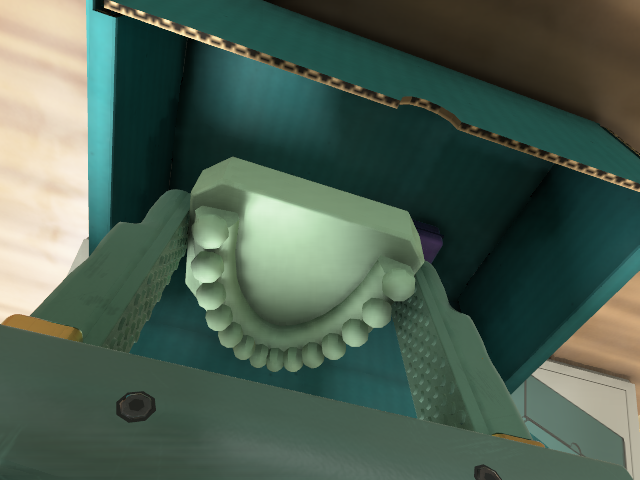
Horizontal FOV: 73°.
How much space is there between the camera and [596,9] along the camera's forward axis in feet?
0.627

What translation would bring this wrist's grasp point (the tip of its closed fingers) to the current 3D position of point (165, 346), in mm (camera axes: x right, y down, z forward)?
(-65, 46, 49)

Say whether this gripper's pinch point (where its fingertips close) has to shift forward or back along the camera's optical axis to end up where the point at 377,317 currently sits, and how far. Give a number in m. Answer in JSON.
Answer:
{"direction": "back", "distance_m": 0.020}

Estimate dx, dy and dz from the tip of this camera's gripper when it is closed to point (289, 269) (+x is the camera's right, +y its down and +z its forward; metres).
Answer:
(-0.003, 0.006, -0.010)

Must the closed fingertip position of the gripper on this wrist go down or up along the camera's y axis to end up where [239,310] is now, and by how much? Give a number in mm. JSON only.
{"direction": "down", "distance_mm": 20}

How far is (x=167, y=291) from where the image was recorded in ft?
0.745

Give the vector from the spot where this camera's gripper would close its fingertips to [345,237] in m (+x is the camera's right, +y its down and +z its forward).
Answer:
(0.015, -0.004, -0.019)

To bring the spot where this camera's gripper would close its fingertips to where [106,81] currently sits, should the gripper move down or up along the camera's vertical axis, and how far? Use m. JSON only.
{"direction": "up", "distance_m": 0.055}

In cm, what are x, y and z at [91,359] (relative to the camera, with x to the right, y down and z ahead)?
(-3.1, 1.6, 5.9)

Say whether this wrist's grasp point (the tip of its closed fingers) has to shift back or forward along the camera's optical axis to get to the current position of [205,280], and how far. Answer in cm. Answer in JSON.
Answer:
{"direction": "back", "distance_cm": 2.6}

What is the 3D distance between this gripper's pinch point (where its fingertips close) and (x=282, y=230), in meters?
0.021

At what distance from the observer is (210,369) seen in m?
0.200

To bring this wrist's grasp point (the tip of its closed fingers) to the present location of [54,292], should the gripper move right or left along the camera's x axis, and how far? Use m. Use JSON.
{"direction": "left", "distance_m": 0.045}

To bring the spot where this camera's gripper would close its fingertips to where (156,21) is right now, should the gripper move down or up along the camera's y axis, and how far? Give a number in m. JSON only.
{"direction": "up", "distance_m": 0.069}

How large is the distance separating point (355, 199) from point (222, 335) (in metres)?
0.063

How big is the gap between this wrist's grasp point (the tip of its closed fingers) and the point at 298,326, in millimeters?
28

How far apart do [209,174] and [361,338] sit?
7.1 centimetres

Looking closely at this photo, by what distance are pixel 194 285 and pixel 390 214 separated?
0.072 meters

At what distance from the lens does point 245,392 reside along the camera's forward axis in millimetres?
62

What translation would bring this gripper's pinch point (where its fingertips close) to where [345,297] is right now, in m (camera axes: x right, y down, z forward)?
(0.016, 0.016, -0.003)
